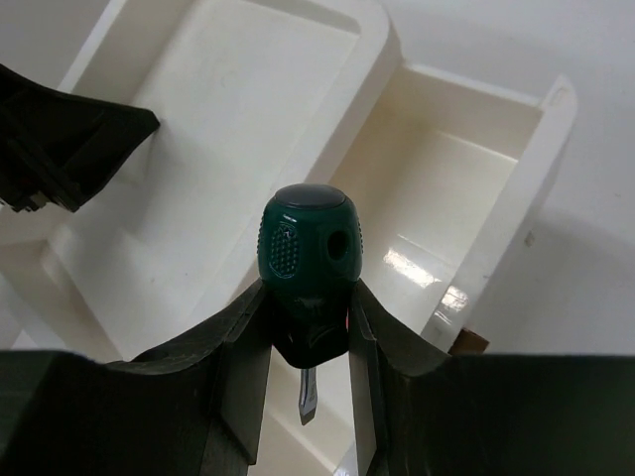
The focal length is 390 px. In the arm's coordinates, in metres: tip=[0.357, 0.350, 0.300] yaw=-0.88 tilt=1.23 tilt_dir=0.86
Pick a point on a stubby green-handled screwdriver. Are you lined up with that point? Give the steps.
Stubby green-handled screwdriver: pixel (308, 256)
Spot straight below the gripper: (311, 285)
Gap right in the image ≈ 0.016 m
Gap up in the image ≈ 0.002 m
Image right, in the arm's axes = (cos(yaw), sin(yaw)) = (cos(-0.88), sin(-0.88)) = (0.637, -0.771)
Image up, in the arm's axes = (-sin(yaw), cos(yaw)) = (0.771, 0.637)
Move = gap right · image right + gap up · image up = 0.016 · (0.637, -0.771) + 0.002 · (0.771, 0.637) = (0.012, -0.011) m
New position = tip + move = (0.357, 0.350) + (0.012, -0.011) = (0.369, 0.339) m
Distance to move = √(0.012² + (-0.011)²) = 0.016 m
Lined up (within 0.02 m)? 0.016 < 0.02, so yes
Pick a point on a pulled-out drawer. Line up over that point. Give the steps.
Pulled-out drawer: pixel (447, 197)
Spot straight below the gripper: (311, 285)
Gap right in the image ≈ 0.038 m
Gap up in the image ≈ 0.075 m
Image right, in the arm's axes = (cos(yaw), sin(yaw)) = (cos(-0.88), sin(-0.88)) = (0.637, -0.771)
Image up, in the arm's axes = (-sin(yaw), cos(yaw)) = (0.771, 0.637)
Move = gap right · image right + gap up · image up = 0.038 · (0.637, -0.771) + 0.075 · (0.771, 0.637) = (0.082, 0.018) m
New position = tip + move = (0.357, 0.350) + (0.082, 0.018) = (0.439, 0.368) m
Distance to move = √(0.082² + 0.018²) = 0.084 m
Lined up to begin with (within 0.02 m)? 0.084 ≥ 0.02, so no
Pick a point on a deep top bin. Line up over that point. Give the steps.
Deep top bin: pixel (223, 129)
Spot straight below the gripper: (311, 285)
Gap right in the image ≈ -0.079 m
Gap up in the image ≈ 0.110 m
Image right, in the arm's axes = (cos(yaw), sin(yaw)) = (cos(-0.88), sin(-0.88)) = (0.637, -0.771)
Image up, in the arm's axes = (-sin(yaw), cos(yaw)) = (0.771, 0.637)
Move = gap right · image right + gap up · image up = -0.079 · (0.637, -0.771) + 0.110 · (0.771, 0.637) = (0.034, 0.131) m
New position = tip + move = (0.357, 0.350) + (0.034, 0.131) = (0.391, 0.481) m
Distance to move = √(0.034² + 0.131²) = 0.135 m
Lined up to begin with (within 0.02 m)? 0.135 ≥ 0.02, so no
